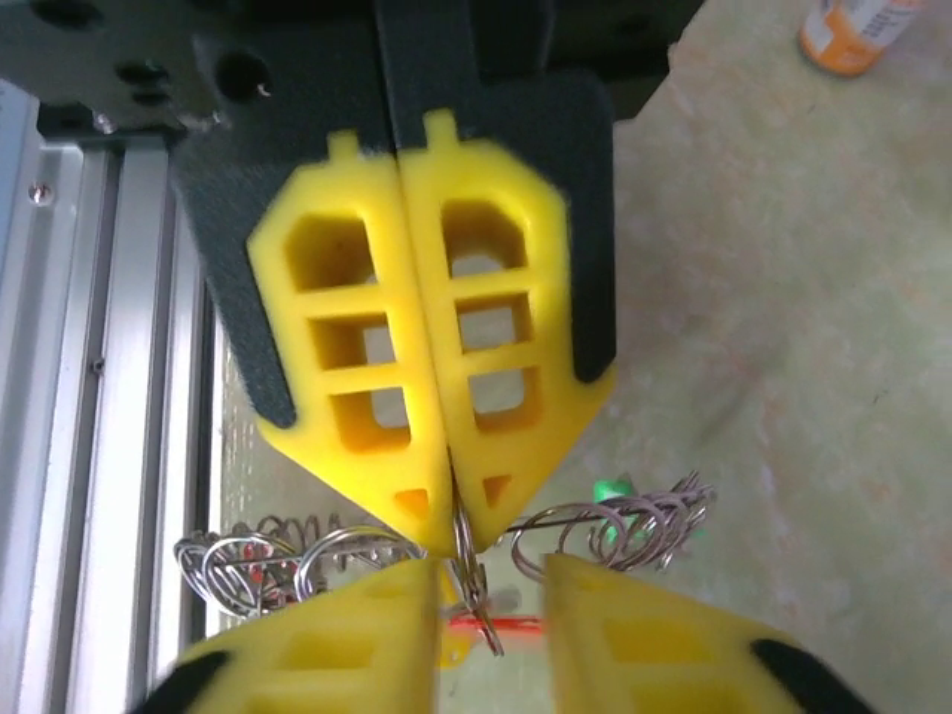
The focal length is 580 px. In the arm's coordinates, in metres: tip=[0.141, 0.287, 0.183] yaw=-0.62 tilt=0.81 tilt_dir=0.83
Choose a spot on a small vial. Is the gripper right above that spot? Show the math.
Small vial: at (844, 36)
Where the gripper would land: (491, 584)
Gap right in the image ≈ 0.244 m
Gap up in the image ≈ 0.308 m
Image right, in the arm's axes = (cos(yaw), sin(yaw)) = (cos(-0.62), sin(-0.62)) = (0.814, -0.581)
Image up, in the arm's axes = (-sin(yaw), cos(yaw)) = (0.581, 0.814)
Move = gap right × image right + gap up × image up = 0.244 × (0.814, -0.581) + 0.308 × (0.581, 0.814) = (0.378, 0.109) m
Target = tip + move = (0.141, 0.287) + (0.378, 0.109) = (0.519, 0.396) m
Length of the move = √(0.378² + 0.109²) = 0.393 m
Lined up (within 0.02 m)? 0.393 ≥ 0.02, so no
